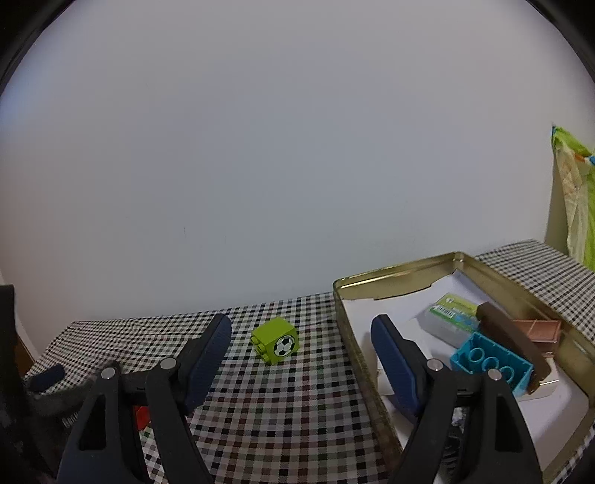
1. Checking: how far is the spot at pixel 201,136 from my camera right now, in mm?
238 millimeters.
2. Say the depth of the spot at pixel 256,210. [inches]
10.9 inches.
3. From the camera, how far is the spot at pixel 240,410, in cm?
15.9 centimeters.
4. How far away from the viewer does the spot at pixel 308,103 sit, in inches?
9.2 inches.
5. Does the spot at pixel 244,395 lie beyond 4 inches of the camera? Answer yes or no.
Yes.
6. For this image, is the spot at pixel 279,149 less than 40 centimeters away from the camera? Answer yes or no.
Yes.
